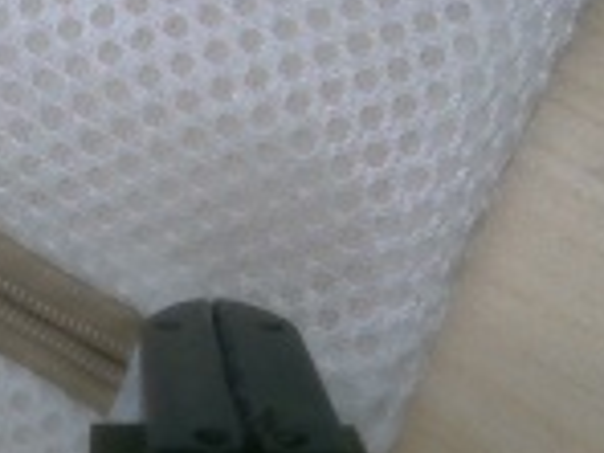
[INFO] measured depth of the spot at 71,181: 104 millimeters.
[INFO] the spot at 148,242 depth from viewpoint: 98 millimeters.
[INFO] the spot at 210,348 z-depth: 84 millimeters.
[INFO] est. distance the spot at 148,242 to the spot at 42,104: 28 millimeters.
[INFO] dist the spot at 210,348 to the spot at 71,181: 32 millimeters.
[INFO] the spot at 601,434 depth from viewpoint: 111 millimeters.
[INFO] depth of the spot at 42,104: 112 millimeters.
